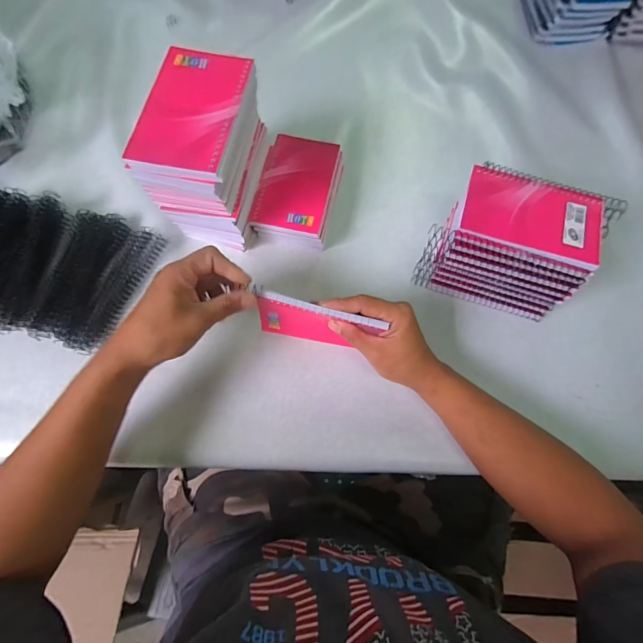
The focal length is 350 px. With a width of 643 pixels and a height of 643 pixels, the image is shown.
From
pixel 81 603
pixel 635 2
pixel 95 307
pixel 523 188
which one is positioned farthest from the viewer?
pixel 635 2

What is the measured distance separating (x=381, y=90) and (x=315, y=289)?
338 mm

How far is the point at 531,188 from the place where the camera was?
0.346m

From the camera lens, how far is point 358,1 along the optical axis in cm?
56.1

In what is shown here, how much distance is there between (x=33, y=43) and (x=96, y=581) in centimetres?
75.8

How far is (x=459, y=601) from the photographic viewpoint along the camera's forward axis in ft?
0.866

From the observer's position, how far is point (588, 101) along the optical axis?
1.638ft

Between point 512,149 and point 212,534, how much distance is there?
25.61 inches

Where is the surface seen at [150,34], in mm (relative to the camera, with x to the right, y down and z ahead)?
(-260, -438, 529)

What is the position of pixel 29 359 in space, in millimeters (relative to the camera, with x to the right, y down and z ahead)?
(-313, 40, 372)

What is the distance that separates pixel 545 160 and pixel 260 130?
385 millimetres

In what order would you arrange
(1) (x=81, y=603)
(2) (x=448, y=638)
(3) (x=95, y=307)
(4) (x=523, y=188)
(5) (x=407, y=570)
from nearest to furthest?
1. (2) (x=448, y=638)
2. (5) (x=407, y=570)
3. (4) (x=523, y=188)
4. (3) (x=95, y=307)
5. (1) (x=81, y=603)

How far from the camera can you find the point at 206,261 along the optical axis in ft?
0.968

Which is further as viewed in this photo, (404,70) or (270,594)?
(404,70)

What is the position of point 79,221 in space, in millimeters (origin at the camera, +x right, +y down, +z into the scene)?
(-290, -120, 415)

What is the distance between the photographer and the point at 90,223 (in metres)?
0.417

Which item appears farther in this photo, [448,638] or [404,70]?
[404,70]

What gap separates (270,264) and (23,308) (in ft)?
0.877

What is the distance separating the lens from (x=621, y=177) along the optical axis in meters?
0.450

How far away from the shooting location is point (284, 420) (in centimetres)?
36.7

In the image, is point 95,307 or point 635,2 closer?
point 95,307

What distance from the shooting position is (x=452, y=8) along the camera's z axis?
0.563 metres

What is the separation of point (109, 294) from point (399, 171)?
392 millimetres
